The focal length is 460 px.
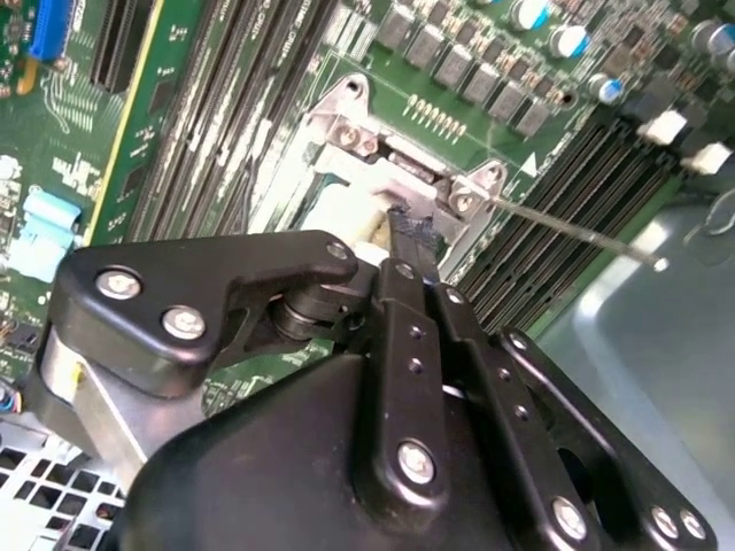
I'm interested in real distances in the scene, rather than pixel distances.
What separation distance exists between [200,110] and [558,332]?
0.160 meters

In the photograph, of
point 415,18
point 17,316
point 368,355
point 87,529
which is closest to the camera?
point 368,355

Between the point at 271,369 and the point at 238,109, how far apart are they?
11.4 centimetres

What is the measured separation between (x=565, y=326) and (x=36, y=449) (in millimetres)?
282

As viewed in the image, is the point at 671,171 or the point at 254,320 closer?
the point at 254,320

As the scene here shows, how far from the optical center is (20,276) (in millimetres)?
181

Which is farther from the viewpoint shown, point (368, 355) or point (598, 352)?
point (598, 352)

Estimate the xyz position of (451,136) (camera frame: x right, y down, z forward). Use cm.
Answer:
(2.9, -4.6, 15.3)

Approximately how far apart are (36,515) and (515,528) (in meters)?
0.262

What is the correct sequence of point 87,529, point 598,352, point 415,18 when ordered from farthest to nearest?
point 87,529 > point 598,352 > point 415,18

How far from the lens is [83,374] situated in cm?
6.9

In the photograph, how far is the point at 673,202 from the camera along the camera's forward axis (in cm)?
16.5

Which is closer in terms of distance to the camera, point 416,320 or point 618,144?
point 416,320

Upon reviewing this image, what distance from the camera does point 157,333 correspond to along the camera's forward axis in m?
0.065

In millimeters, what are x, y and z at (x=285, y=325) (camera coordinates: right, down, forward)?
(-19, 12, 108)

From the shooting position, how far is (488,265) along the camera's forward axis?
173mm

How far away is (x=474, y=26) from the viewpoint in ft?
0.442

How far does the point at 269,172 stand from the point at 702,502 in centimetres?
15.8

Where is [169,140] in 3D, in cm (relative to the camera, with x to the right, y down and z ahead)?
(-6.5, -4.4, 14.9)

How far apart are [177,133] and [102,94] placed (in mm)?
26

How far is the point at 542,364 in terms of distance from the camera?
11.5 centimetres

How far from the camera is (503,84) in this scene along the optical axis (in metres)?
0.139

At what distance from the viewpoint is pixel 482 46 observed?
0.137m
